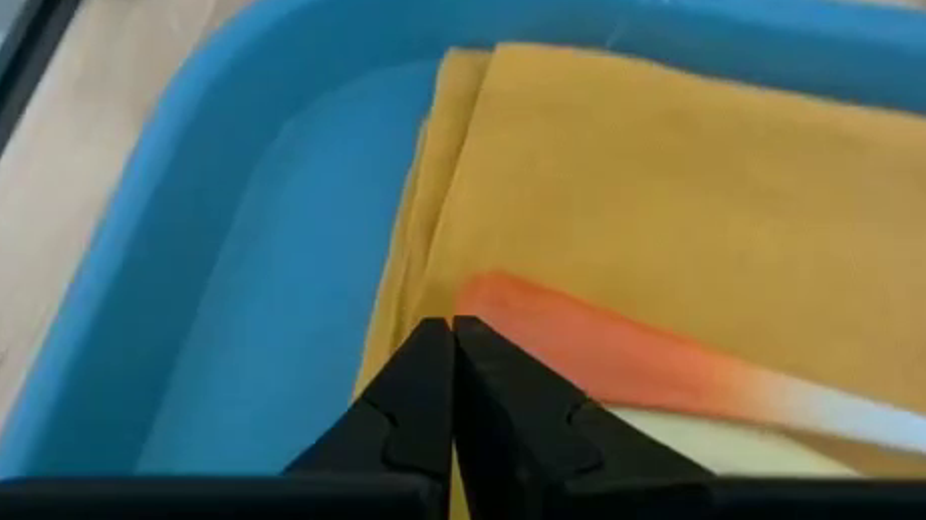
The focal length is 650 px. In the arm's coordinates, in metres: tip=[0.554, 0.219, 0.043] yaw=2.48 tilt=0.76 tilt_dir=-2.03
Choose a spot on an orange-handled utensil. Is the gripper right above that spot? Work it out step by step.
Orange-handled utensil: pixel (603, 358)
Where the gripper would land: (455, 364)
Gap right in the image ~ 0.028 m
Gap up in the image ~ -0.001 m
Image right, in the arm's axes = (cos(yaw), sin(yaw)) = (cos(2.48), sin(2.48)) = (-0.789, 0.614)
Image up, in the arm's axes = (-sin(yaw), cos(yaw)) = (-0.614, -0.789)
Move = gap right * image right + gap up * image up = 0.028 * (-0.789, 0.614) + (-0.001) * (-0.614, -0.789) = (-0.021, 0.018) m
Goal = tip + move = (0.554, 0.219) + (-0.021, 0.018) = (0.533, 0.237) m
Distance to move = sqrt((-0.021)**2 + 0.018**2) = 0.028 m
Lined up (within 0.02 m)? 0.028 >= 0.02, so no
